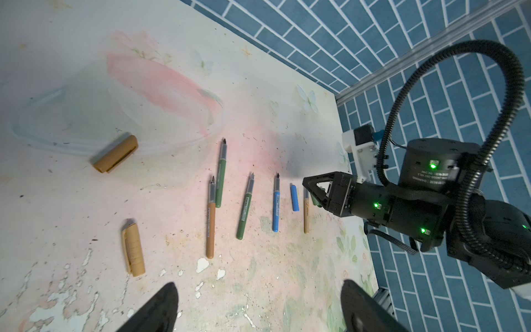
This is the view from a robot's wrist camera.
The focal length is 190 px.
Tell me the distance from the camera to the blue pen at pixel (277, 179). Report lengths in cm. From where the picture was taken, the blue pen at pixel (277, 179) is about 42 centimeters away.
In which lateral direction, left or right, does the blue pen at pixel (277, 179) sit relative to the gripper? From the hand's current position, the blue pen at pixel (277, 179) is to the right.
